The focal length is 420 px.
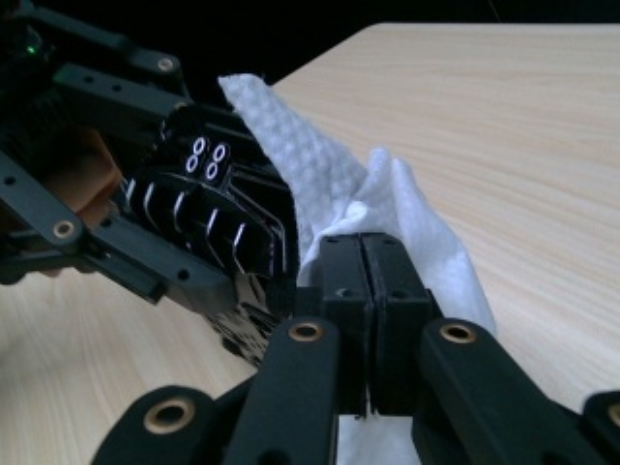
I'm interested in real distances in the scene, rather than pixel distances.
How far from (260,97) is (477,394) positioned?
3.08 inches

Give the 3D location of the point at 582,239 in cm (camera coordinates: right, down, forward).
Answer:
(14.7, 0.4, 22.4)

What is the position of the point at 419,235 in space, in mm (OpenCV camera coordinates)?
(31, 1, 118)

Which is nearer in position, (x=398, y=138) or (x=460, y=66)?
(x=398, y=138)

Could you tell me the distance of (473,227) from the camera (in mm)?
257

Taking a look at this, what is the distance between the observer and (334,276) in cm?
8.0

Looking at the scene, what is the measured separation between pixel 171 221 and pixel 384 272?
0.073 m

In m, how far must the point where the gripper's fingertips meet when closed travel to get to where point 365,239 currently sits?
0.015

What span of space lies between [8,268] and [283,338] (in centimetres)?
9.6

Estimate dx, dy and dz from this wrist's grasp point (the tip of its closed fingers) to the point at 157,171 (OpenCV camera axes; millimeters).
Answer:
(-57, -25, 18)

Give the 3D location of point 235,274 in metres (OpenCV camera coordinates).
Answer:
(-0.023, 0.013, 0.131)

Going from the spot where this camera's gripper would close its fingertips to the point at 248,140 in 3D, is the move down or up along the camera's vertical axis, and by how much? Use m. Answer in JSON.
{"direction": "up", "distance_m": 0.034}

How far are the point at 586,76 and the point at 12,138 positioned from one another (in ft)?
1.275

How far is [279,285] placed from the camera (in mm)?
126

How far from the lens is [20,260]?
0.117 m

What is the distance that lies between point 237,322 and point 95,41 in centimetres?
11.4

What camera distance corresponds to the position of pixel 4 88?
132mm

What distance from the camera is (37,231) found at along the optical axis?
0.113 meters

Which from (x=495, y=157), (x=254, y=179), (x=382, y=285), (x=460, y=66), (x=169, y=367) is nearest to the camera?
(x=382, y=285)

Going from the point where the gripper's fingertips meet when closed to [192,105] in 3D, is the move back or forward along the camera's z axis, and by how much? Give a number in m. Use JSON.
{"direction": "forward", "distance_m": 0.024}

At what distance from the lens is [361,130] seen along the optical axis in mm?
392

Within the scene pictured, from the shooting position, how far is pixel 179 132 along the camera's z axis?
0.133 m

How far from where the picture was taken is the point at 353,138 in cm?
38.6

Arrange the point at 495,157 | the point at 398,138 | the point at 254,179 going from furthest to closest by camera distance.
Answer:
1. the point at 398,138
2. the point at 495,157
3. the point at 254,179

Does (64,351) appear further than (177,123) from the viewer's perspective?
Yes

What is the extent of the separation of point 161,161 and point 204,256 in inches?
1.29

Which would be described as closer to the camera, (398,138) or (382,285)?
(382,285)
